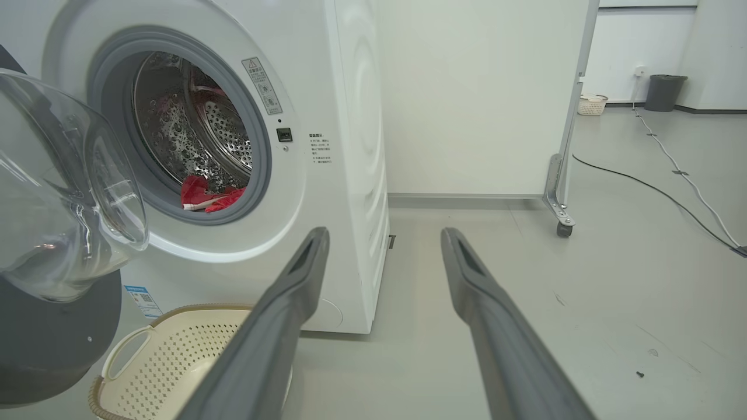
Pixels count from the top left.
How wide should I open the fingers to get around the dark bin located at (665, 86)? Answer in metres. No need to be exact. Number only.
0.22
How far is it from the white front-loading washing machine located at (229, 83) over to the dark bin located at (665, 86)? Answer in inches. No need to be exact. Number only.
119
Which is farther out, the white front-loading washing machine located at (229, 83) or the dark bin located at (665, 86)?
dark bin
